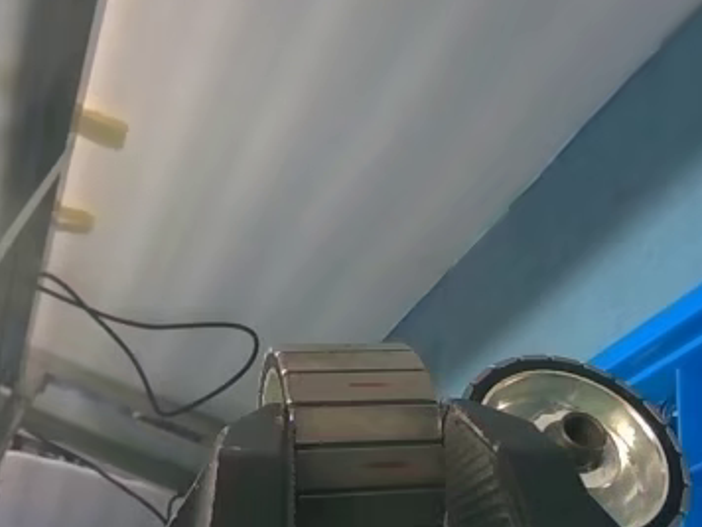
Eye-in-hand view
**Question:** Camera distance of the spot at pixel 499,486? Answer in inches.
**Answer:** Approx. 3 inches.

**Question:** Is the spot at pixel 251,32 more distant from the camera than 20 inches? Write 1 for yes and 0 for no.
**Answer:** 1

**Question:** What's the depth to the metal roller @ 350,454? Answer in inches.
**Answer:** Approx. 4 inches.

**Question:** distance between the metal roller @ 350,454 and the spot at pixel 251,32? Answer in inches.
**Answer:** Approx. 26 inches.

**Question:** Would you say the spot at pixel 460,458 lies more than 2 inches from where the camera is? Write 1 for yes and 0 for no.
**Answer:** 1

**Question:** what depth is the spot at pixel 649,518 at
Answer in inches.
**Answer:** Approx. 4 inches.

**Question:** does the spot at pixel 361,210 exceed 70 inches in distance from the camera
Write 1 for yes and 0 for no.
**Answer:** 0

